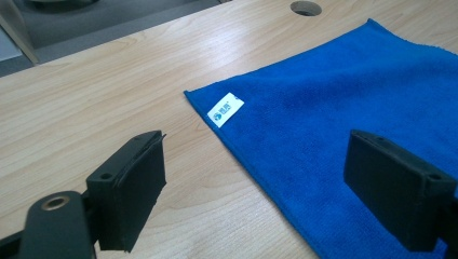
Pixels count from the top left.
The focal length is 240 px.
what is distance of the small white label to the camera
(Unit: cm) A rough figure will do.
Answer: 23cm, roughly.
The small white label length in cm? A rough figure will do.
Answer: Probably 4cm.
